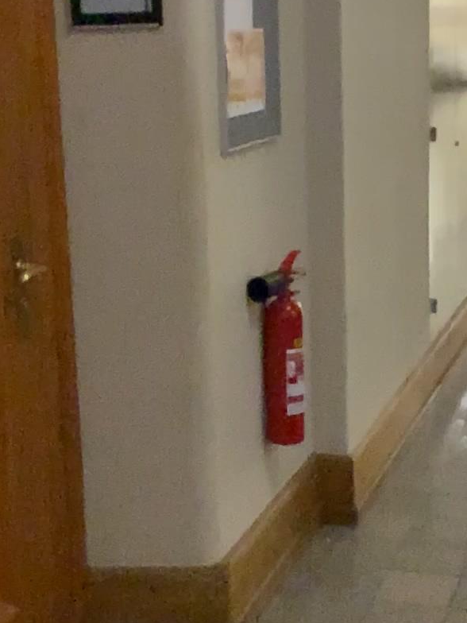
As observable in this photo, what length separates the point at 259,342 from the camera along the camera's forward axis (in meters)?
3.36

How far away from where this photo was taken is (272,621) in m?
3.30

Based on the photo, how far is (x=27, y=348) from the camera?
2.82 meters

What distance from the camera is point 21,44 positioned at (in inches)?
108

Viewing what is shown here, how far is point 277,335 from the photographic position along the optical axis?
133 inches

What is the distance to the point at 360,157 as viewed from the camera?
155 inches

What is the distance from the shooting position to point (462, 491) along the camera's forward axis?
4148 mm

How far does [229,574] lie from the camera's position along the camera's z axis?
3219mm

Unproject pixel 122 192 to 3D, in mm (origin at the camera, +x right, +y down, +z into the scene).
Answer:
(-260, -278, 2954)

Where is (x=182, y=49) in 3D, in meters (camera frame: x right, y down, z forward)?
(-0.12, -0.60, 2.87)

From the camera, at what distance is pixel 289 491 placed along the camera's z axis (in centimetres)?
360
